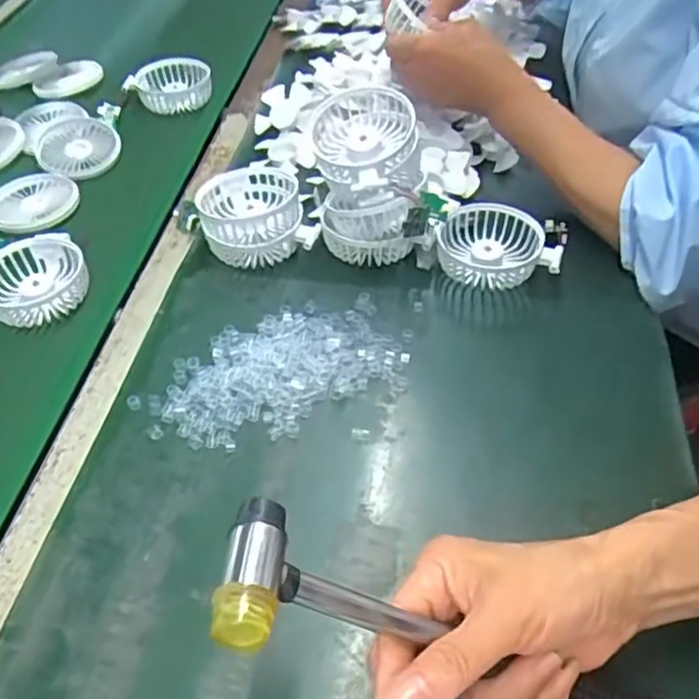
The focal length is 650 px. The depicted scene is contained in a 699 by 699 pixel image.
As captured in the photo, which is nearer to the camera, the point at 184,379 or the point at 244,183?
the point at 184,379

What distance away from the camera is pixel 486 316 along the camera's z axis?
1.762 feet

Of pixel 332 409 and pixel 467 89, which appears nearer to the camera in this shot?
pixel 332 409

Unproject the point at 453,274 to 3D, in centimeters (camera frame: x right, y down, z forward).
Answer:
(9.0, -6.4, 56.1)

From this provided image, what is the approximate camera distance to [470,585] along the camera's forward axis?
11.20 inches

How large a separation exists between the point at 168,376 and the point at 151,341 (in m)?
0.04

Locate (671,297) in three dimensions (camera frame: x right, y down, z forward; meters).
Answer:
(0.264, -0.042, 0.532)

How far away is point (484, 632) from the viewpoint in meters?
0.26

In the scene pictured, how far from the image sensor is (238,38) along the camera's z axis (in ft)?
3.81

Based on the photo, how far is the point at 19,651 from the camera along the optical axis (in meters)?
0.35

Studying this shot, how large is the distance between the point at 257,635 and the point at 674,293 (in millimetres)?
449

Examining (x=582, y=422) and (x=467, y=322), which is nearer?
(x=582, y=422)

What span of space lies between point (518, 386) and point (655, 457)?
10.6 cm

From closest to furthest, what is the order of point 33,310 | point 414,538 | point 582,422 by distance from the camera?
1. point 414,538
2. point 582,422
3. point 33,310

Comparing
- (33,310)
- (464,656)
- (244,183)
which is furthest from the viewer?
(244,183)

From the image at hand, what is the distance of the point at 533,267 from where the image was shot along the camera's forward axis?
0.55 m

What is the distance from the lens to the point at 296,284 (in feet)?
1.83

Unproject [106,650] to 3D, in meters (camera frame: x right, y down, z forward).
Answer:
(-0.135, 0.168, 0.357)

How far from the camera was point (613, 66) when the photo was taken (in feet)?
1.94

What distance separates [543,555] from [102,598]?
0.25 meters

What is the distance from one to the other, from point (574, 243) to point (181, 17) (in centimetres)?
91.0

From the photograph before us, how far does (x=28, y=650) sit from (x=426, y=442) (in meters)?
0.27

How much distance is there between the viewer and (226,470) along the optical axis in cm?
43.5
